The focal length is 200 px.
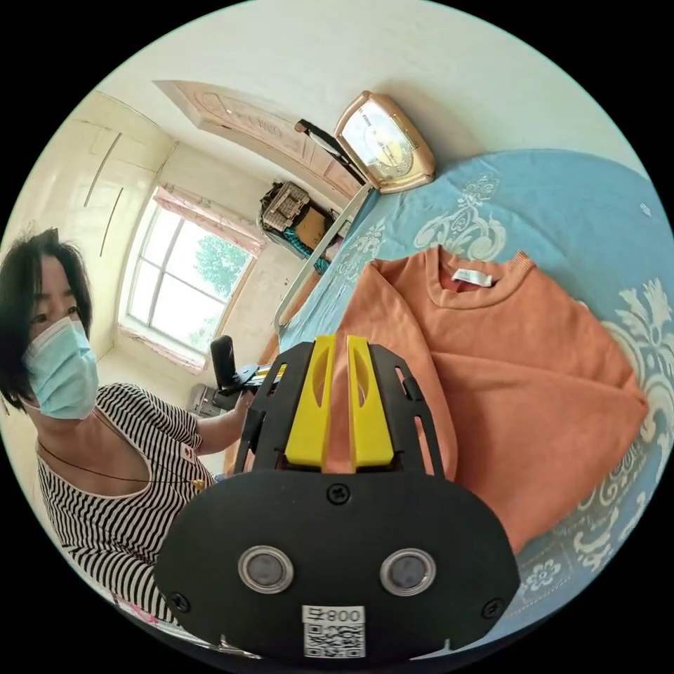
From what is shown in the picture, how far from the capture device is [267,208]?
1777 millimetres

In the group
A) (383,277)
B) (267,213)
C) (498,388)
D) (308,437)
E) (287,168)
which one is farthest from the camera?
(267,213)

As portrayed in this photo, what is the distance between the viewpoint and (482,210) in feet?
0.994

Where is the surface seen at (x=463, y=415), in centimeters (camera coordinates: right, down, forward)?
(15.8, 9.2, 21.6)

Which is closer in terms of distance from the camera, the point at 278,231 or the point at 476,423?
the point at 476,423

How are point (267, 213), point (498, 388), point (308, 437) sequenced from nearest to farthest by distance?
1. point (308, 437)
2. point (498, 388)
3. point (267, 213)

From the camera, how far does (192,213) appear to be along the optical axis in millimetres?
1941

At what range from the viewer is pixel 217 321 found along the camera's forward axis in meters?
3.179

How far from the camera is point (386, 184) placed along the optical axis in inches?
27.87

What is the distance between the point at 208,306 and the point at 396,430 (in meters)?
3.792

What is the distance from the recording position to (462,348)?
259 mm

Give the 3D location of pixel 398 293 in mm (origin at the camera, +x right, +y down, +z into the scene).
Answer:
(125, -111, 409)

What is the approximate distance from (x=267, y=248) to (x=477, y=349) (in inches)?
122.12

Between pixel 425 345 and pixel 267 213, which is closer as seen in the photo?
pixel 425 345

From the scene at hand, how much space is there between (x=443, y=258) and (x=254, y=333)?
11.600 ft

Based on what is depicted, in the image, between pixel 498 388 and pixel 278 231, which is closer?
pixel 498 388

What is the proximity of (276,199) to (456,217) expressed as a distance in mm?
2081

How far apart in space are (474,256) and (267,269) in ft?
10.138

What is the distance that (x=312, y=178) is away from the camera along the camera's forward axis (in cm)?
151.4

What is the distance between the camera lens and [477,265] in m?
0.280

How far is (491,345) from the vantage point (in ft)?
0.729

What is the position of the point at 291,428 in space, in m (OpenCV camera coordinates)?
(-0.018, 0.031, 0.068)

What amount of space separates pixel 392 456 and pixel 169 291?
3990mm
